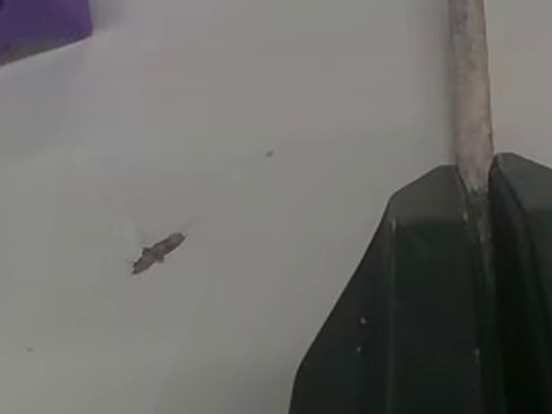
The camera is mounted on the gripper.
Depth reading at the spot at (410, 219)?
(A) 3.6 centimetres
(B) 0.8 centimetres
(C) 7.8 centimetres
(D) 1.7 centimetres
(C)
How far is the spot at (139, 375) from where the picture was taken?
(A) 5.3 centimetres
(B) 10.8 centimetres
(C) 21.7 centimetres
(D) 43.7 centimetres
(B)
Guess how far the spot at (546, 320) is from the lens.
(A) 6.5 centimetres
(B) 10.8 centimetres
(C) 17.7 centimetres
(A)
